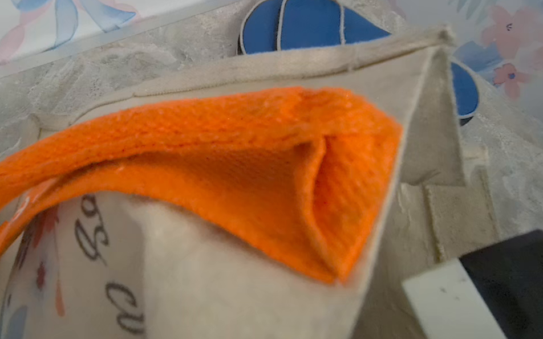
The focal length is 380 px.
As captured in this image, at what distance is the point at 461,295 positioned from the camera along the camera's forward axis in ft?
0.46

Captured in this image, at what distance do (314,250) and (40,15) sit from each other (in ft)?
1.48

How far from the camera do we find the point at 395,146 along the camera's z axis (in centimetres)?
7.9

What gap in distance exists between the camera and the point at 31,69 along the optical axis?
381mm

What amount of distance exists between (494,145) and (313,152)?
1.694 feet

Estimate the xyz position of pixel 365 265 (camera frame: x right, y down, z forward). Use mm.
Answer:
(14, 14, 73)

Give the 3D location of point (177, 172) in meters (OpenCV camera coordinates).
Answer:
(-0.020, 0.001, 0.080)

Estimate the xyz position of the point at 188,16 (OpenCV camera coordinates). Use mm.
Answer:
(-115, -200, 506)

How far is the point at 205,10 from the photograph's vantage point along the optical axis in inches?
20.71

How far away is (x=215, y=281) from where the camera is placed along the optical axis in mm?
74

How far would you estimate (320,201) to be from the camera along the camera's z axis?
0.245 ft

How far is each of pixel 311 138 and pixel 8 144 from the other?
1.217ft

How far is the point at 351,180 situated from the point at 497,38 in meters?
0.66

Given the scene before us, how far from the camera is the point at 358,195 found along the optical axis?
74 millimetres

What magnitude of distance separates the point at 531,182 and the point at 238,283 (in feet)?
1.72

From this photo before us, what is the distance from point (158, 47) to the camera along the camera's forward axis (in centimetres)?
45.8

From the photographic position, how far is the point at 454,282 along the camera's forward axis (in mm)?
141
